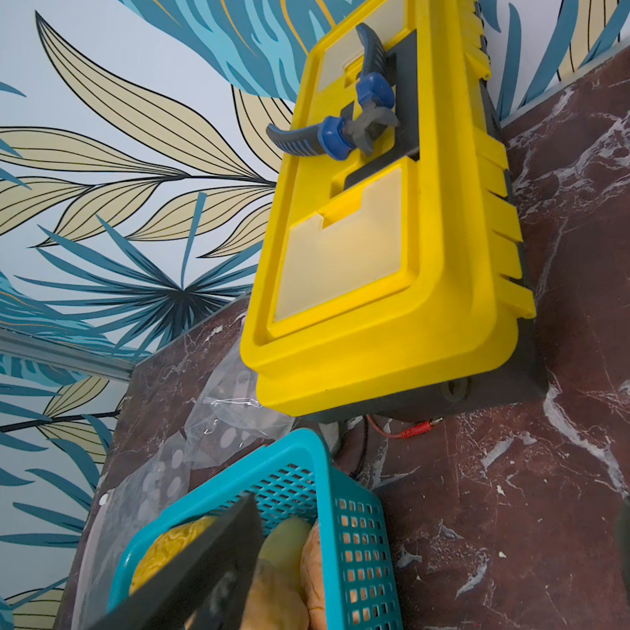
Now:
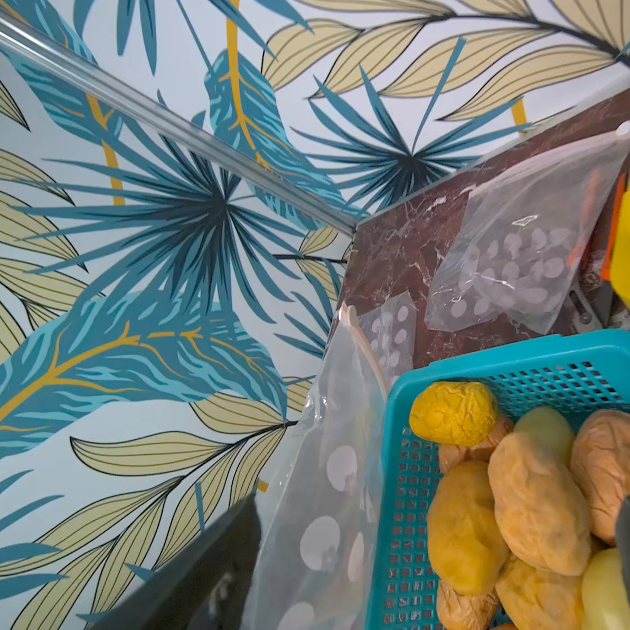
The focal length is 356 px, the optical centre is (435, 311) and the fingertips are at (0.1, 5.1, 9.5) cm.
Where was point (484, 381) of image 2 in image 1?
[215, 512]
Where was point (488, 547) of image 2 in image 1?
out of view
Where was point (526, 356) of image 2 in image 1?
[240, 475]
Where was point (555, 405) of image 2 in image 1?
[299, 512]
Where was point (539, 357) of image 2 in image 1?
[250, 473]
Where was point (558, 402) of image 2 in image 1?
[300, 508]
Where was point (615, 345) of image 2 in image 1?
[297, 442]
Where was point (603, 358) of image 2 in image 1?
[297, 456]
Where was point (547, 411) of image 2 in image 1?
[288, 521]
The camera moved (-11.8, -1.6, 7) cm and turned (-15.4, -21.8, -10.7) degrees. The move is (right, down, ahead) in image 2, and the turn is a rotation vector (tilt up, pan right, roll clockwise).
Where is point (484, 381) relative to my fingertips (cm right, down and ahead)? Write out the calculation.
Same point in image 1: (215, 512)
Lens distortion: small
Without the rotation = (215, 512) rotated by (15.4, 21.8, 10.7) degrees = (366, 359)
Shift in x = 366 − 484 = -118 px
Pixels from centre = 366 − 435 = -69 px
Depth = (focal length × move right − pixels from centre × move ahead) / shift = (356 × (-11.8) − (-69) × 7) / (-118) = (-4200.8 − (-483)) / (-118) = -3717.8 / (-118) = 31.5 cm
Right of the camera ≈ 4.4 cm
Down from the camera ≈ 5.8 cm
Offset = (right, down, depth) − fingertips = (4.4, 5.8, 31.5) − (0.1, 5.1, 9.5) = (4.3, 0.7, 22.0) cm
Between the fingers? no
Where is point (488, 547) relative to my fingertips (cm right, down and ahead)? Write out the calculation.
Same point in image 1: out of view, so can't triangulate
Depth ≈ 27.2 cm
Right of the camera ≈ 4.1 cm
Down from the camera ≈ 16.9 cm
Offset = (right, down, depth) − fingertips = (4.1, 16.9, 27.2) − (0.1, 5.1, 9.5) = (4.0, 11.8, 17.7) cm
Between the fingers? no
